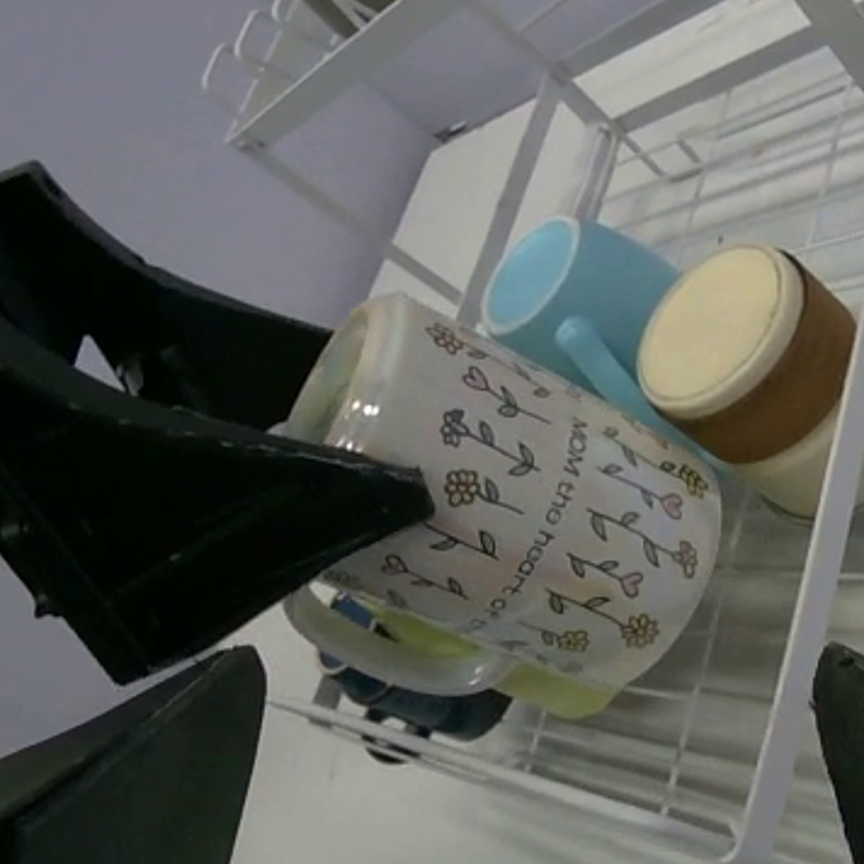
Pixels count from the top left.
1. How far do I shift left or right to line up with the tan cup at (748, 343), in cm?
Right by 6.5 centimetres
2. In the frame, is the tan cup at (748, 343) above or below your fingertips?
Above
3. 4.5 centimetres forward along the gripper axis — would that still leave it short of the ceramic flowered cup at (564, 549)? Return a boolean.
True
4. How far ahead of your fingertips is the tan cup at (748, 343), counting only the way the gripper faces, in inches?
5.9 inches
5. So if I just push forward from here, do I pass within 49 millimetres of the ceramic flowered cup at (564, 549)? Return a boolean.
False
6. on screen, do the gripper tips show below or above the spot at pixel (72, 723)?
Above
